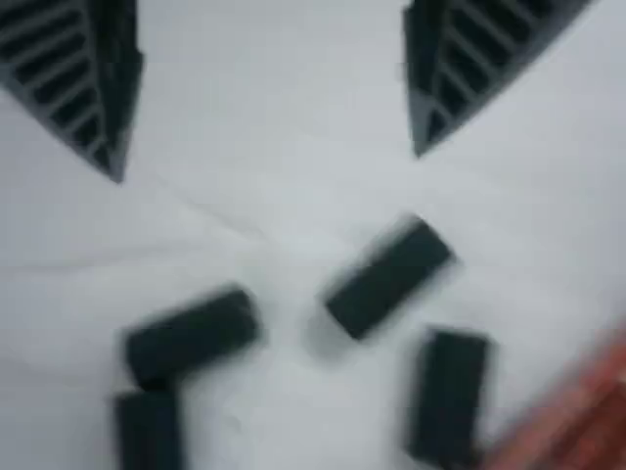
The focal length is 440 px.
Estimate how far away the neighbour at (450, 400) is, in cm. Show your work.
Physical size ≈ 3.0 cm
Endpoints: (413, 396), (479, 404)
Size in pixels = √((479 − 413)² + (404 − 396)²) = 66 px
Distance from the camera = focal length × physical size / size in pixels = 440 × 3.0 / 66 = 20.0 cm
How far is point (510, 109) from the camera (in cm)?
23.4
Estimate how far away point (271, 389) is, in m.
0.259
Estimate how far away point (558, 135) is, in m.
0.230
